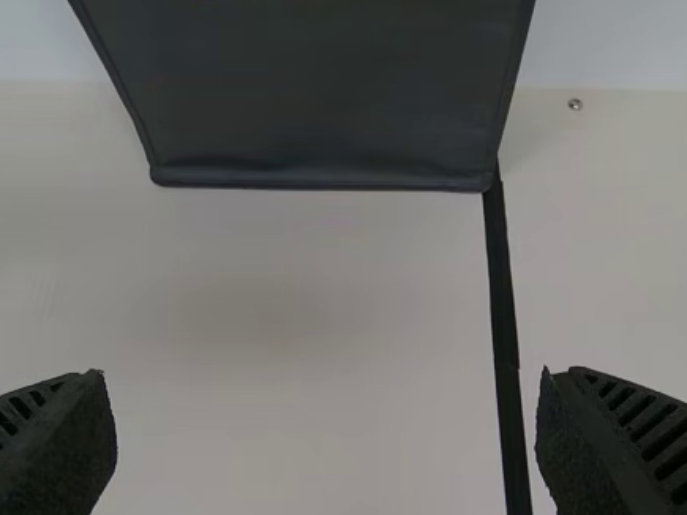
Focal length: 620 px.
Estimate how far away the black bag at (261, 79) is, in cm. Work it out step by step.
True size ≈ 28.6 cm
Endpoints: (112, 79), (514, 79)
Size in pixels = 514 - 112 = 402 px
Distance from the camera = focal length × true size / size in pixels = 620 × 28.6 / 402 = 44.1 cm
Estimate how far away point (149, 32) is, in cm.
39.8
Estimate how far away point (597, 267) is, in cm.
50.7
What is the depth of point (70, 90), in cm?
58.1
